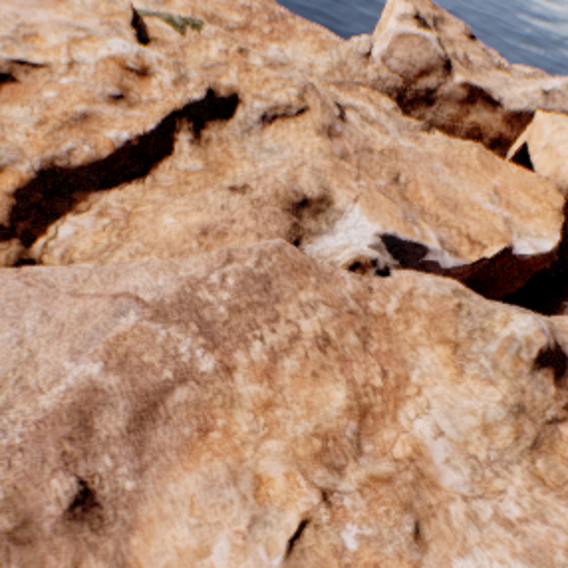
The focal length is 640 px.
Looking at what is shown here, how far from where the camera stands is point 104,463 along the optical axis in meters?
16.9

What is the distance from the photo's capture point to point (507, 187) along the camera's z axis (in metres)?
45.3

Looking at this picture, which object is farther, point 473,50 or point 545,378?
point 473,50

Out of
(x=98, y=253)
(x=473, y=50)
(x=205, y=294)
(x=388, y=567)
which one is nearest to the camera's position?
(x=388, y=567)

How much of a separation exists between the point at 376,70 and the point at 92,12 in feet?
82.7

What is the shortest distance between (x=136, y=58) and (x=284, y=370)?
22.9 metres

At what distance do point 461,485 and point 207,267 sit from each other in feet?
39.9

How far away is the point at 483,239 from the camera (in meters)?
37.2

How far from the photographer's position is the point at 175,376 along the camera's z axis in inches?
777

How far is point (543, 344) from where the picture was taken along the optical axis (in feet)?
83.1

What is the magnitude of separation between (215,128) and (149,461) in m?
24.5

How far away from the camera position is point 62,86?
3487 centimetres

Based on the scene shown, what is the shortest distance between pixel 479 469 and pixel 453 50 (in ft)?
171

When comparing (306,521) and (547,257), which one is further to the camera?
(547,257)

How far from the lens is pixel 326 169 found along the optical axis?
33.1 meters

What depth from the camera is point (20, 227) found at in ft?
91.7

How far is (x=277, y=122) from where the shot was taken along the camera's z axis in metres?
39.4

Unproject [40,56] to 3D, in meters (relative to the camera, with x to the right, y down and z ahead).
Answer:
(-12.50, -11.27, 36.91)

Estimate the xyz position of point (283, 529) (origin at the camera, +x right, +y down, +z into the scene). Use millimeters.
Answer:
(-38, 7112, 17445)

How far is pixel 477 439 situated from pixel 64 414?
575 inches

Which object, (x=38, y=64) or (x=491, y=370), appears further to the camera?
(x=38, y=64)

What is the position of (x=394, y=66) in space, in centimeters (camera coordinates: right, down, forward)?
(962, -1791, 5903)

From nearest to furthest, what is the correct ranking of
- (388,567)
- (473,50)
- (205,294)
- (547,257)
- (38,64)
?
(388,567) < (205,294) < (38,64) < (547,257) < (473,50)
